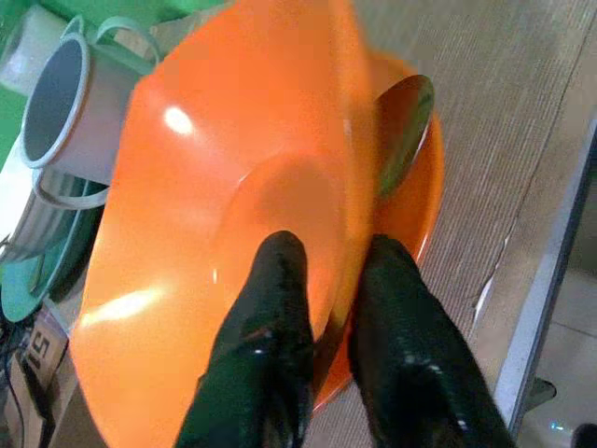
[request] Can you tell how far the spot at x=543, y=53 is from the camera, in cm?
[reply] 15.1
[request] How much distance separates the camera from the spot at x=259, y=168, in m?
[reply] 0.188
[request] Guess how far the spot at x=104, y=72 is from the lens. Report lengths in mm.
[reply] 227
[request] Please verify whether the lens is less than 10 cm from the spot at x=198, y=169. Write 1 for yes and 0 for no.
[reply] 0
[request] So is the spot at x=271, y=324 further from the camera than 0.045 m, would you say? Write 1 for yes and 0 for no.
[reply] 1
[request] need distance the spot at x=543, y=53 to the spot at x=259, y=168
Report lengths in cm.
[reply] 12.9
